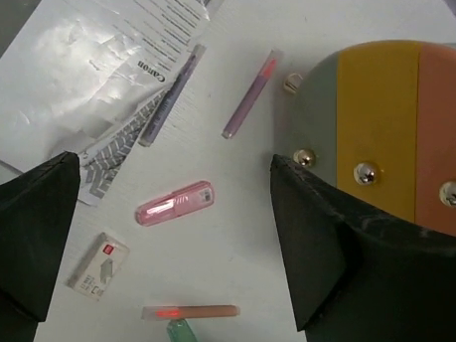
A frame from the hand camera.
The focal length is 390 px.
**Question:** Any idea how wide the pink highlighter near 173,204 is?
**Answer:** 2.7 centimetres

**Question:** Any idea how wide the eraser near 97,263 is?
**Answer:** 3.6 centimetres

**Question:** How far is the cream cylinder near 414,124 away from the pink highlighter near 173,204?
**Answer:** 23.8 centimetres

